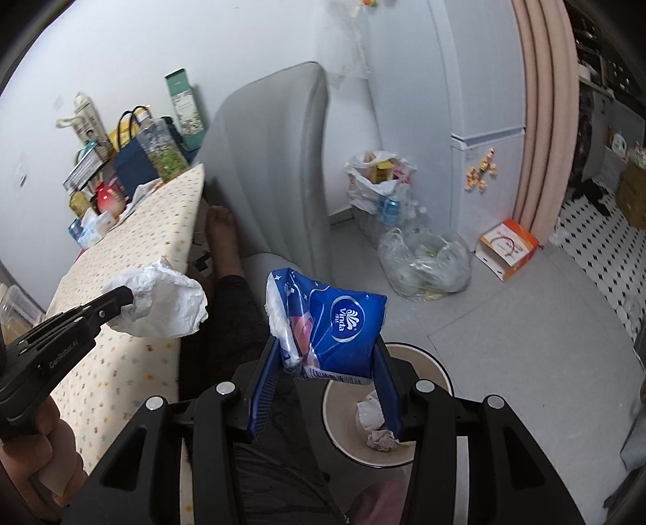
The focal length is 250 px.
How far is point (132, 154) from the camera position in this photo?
0.509 meters

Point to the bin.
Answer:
(404,452)

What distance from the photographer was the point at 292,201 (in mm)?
342

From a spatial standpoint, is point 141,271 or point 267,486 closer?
point 141,271

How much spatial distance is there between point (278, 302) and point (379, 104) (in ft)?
3.581

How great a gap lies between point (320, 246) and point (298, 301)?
0.876ft

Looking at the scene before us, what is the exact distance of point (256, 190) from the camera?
1.853 feet

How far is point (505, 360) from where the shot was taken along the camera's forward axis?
0.680 meters

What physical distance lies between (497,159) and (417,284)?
0.588 meters

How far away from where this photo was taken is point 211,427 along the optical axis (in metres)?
0.056

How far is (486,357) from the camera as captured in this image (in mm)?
716

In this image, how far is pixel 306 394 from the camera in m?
0.824

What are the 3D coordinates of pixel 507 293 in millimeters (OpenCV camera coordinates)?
(778, 70, 831)

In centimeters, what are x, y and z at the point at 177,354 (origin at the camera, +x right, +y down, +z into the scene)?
(-16.1, 8.6, 23.2)

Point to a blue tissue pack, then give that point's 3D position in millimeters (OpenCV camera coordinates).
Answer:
[327, 323], at (2, 22, 117)

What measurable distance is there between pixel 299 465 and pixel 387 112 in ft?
3.785

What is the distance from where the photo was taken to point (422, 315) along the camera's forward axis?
90.3 centimetres

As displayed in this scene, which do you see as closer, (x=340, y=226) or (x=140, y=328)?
(x=140, y=328)

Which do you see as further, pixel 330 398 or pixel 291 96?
pixel 330 398
